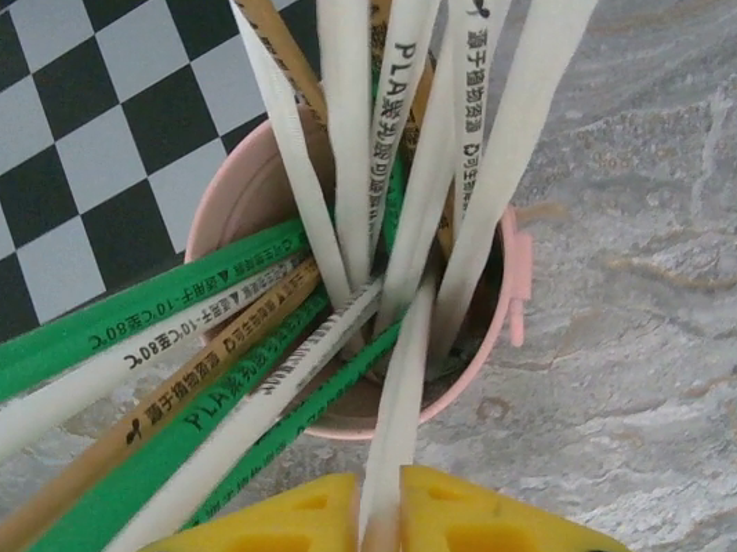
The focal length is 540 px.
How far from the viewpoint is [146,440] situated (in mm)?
116

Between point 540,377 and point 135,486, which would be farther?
point 540,377

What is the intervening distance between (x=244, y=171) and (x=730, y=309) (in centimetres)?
20.7

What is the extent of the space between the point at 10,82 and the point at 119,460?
25.0 centimetres

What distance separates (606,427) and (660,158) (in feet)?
0.400

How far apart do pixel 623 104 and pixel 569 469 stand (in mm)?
167

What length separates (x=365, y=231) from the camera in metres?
0.154

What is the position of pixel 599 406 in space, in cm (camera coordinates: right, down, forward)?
(10.2, 5.8, 23.4)

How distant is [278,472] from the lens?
265mm

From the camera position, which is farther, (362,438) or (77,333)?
(362,438)

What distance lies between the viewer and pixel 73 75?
26.6 centimetres

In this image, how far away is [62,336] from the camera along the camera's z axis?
113 millimetres

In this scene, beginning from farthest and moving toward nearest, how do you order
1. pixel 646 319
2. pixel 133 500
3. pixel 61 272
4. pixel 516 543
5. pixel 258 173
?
pixel 61 272 → pixel 646 319 → pixel 258 173 → pixel 133 500 → pixel 516 543

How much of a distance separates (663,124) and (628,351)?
4.03 inches

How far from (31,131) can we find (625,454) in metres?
0.319

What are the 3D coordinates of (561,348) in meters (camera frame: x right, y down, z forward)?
(0.087, 0.033, 0.241)

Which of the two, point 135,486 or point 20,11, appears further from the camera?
point 20,11

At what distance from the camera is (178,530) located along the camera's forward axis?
9.5 cm

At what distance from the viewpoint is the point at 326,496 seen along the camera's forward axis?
79 millimetres

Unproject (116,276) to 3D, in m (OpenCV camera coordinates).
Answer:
(-0.116, 0.000, 0.249)

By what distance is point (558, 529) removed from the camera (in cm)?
6.8

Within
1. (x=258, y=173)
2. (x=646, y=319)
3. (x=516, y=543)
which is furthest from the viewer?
(x=646, y=319)

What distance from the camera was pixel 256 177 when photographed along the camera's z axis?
16.8cm
